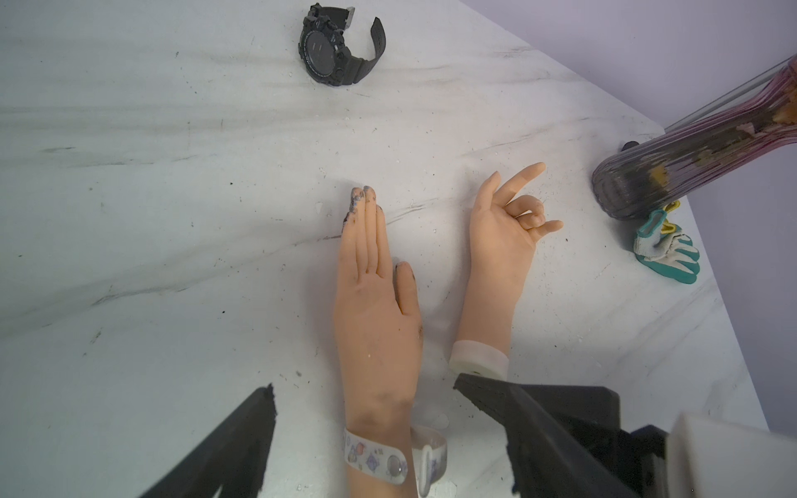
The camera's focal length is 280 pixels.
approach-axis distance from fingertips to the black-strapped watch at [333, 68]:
10 in
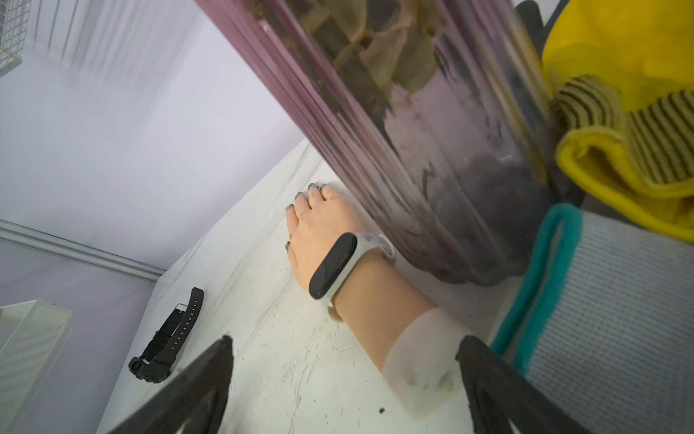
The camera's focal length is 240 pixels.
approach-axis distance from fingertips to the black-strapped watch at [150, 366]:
6 in
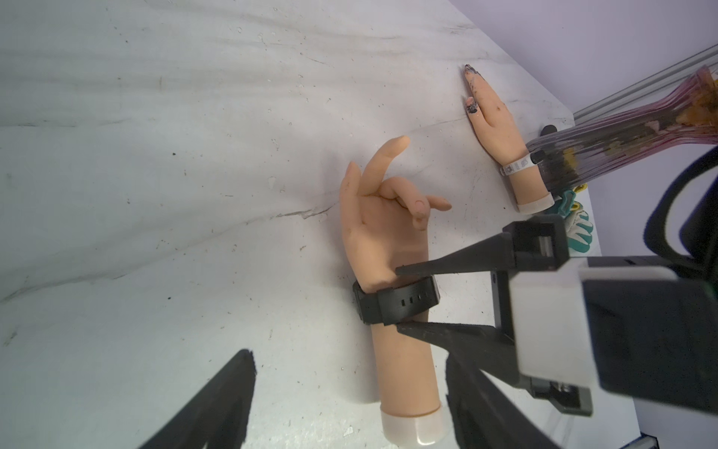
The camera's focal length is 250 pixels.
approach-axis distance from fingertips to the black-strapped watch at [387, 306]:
3 in
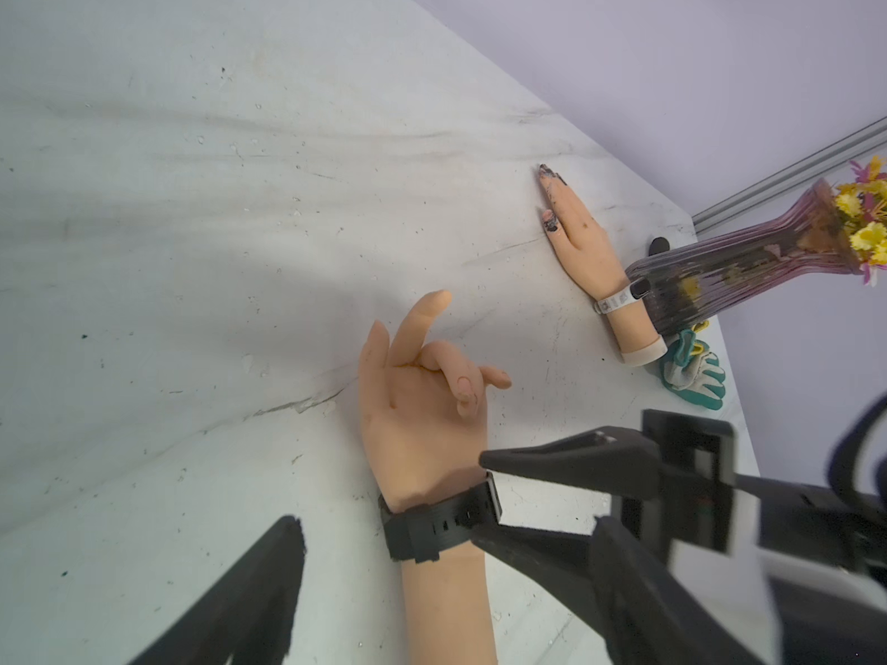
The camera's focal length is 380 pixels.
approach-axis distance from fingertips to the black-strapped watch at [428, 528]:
3 in
